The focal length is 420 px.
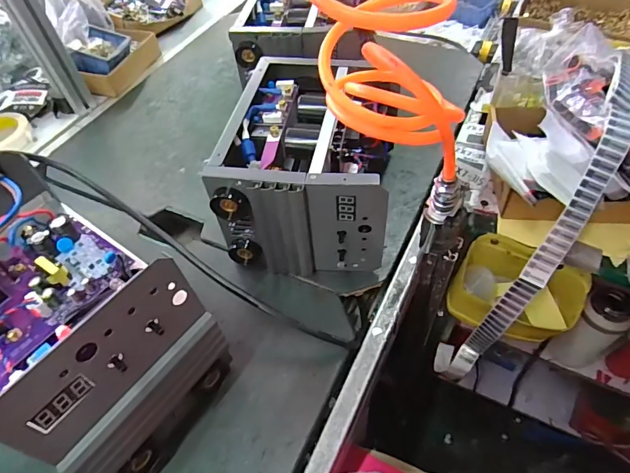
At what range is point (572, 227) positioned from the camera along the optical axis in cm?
47.3

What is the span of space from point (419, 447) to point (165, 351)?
95.3 centimetres

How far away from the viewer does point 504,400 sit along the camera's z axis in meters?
1.013

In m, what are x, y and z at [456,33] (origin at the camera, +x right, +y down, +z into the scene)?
(0.340, -0.487, 1.006)

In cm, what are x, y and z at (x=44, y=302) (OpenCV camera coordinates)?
(-22.1, 5.4, 34.1)

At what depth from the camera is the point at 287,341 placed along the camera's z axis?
46.7 cm

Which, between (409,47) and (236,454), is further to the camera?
(409,47)

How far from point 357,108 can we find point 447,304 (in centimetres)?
44.0

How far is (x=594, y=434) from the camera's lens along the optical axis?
3.130 ft

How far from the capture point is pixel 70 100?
29.24 inches

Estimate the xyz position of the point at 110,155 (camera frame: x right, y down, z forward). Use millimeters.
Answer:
(-336, -133, 686)

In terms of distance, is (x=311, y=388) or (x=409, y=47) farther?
(x=409, y=47)

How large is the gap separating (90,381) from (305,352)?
0.221 meters

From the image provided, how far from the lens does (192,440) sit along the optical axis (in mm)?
408

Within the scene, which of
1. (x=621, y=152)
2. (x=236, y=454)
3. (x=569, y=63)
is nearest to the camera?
(x=236, y=454)

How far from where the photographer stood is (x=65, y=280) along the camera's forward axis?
1.180 feet

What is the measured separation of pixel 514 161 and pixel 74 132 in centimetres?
71.1

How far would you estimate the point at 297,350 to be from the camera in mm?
460

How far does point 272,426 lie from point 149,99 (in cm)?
63.6

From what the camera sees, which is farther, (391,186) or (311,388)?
(391,186)

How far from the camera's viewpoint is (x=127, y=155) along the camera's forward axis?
68.5 cm

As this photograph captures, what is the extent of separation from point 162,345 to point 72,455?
93mm

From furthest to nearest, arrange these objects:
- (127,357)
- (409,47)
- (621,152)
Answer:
1. (409,47)
2. (621,152)
3. (127,357)
